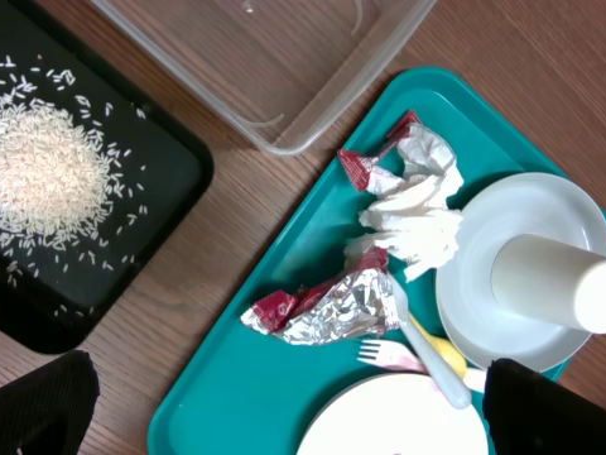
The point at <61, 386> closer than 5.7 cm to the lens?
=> nope
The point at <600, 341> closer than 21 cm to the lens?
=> nope
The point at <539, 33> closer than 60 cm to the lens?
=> yep
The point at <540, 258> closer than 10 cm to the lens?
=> nope
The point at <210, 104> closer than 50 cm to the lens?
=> yep
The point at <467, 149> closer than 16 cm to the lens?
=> nope
